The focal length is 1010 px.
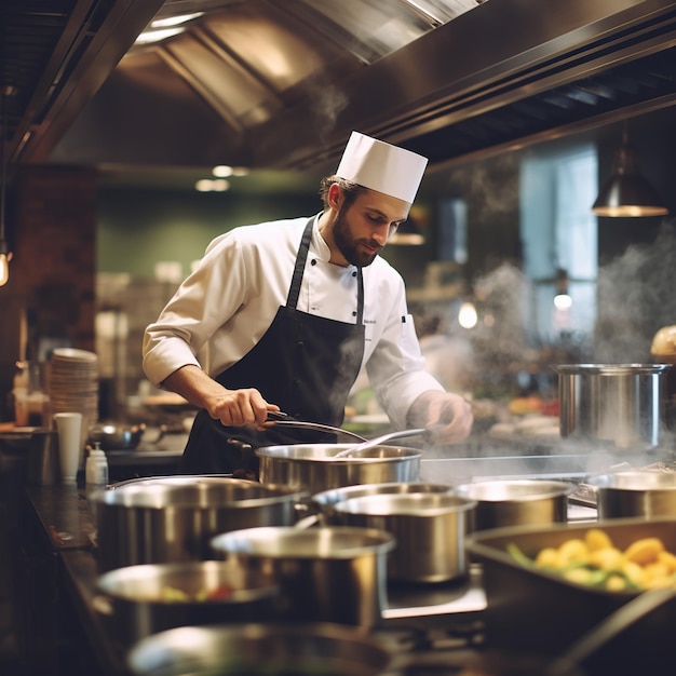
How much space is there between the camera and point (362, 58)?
2.95 metres

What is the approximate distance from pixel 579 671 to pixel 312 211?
8.46 metres

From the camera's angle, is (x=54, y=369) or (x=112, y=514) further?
(x=54, y=369)

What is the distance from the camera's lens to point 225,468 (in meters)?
2.79

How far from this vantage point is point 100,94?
16.3 feet

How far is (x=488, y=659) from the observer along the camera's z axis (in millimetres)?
968

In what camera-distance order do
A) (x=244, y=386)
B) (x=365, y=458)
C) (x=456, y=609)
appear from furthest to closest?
(x=244, y=386)
(x=365, y=458)
(x=456, y=609)

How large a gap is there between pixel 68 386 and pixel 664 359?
2321 millimetres

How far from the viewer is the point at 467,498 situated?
1629 millimetres

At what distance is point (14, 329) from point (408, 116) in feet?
15.7

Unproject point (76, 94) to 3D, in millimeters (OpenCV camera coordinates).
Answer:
(-881, -820, 3412)

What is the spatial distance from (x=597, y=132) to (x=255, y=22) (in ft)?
15.3

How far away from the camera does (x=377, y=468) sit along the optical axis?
1.83 meters

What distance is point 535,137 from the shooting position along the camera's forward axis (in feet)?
9.80

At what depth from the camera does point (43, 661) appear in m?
2.60

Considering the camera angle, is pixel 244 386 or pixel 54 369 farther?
pixel 54 369

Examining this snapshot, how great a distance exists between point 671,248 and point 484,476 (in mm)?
4334

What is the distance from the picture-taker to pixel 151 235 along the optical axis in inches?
339

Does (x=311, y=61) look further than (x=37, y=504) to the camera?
Yes

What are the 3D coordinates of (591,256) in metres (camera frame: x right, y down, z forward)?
(2.04, -0.66, 8.16)

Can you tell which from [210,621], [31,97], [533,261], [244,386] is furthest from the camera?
[533,261]

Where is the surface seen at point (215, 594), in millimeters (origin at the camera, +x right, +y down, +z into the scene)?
(-150, 315, 1244)

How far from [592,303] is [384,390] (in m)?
4.78
